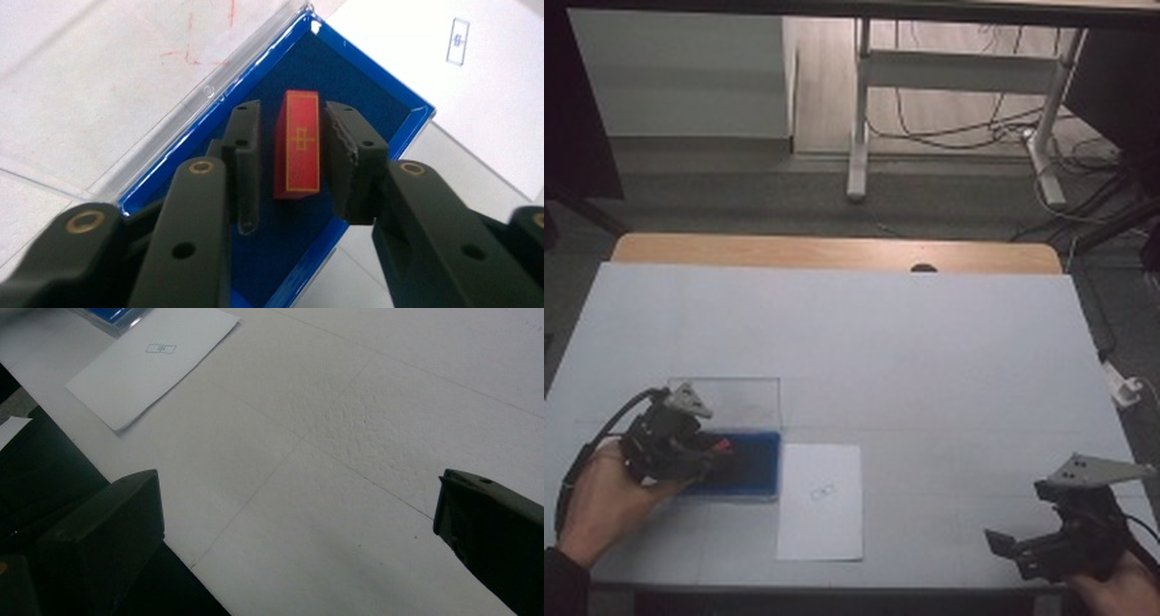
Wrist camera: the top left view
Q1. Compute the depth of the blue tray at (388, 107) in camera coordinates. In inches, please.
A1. 5.5in

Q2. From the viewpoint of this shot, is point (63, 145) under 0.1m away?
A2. no

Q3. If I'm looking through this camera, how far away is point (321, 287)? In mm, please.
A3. 133mm

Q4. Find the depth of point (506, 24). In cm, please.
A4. 17.1cm

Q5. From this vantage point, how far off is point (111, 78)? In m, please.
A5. 0.147m

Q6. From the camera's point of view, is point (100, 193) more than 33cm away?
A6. no

